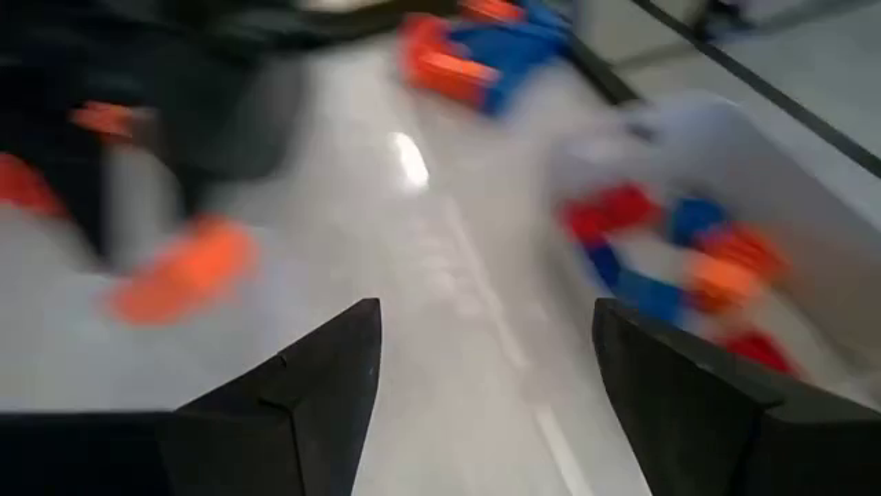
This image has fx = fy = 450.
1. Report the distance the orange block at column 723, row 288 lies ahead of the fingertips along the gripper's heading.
About 142 mm.
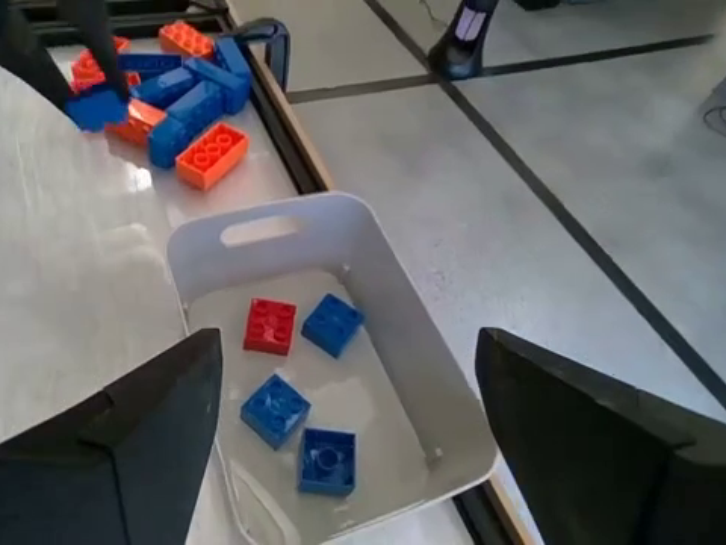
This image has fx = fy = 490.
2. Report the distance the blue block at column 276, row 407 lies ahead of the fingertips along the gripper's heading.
About 157 mm.
